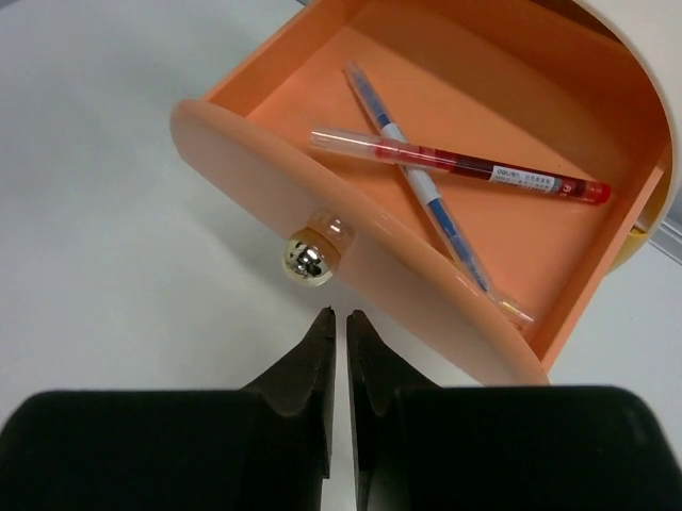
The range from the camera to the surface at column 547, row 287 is 18.1 centimetres.
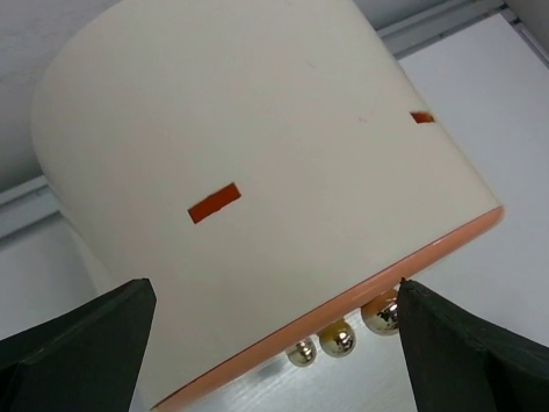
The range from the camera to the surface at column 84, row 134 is 21.9 centimetres.
